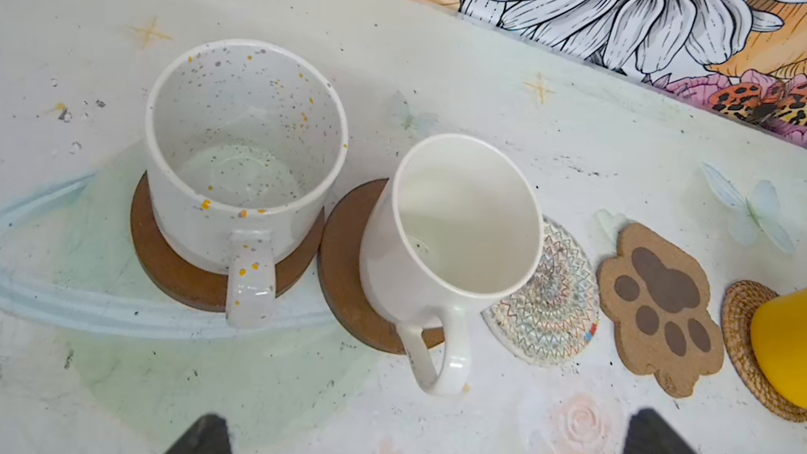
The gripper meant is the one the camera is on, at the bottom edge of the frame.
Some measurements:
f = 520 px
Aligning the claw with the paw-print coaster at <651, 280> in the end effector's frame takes 7 inches right and 7 inches down.
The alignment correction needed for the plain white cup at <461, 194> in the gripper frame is 1 inch right and 3 inches down.
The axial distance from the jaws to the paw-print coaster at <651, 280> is 11 inches.
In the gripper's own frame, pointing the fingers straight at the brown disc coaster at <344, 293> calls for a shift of 2 inches left and 5 inches down.
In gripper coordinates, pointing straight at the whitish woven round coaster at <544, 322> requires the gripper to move down.
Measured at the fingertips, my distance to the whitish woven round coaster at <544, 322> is 11 inches.
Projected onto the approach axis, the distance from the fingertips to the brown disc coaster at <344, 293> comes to 7 inches.
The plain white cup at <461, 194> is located 8 inches from the end effector's fingertips.
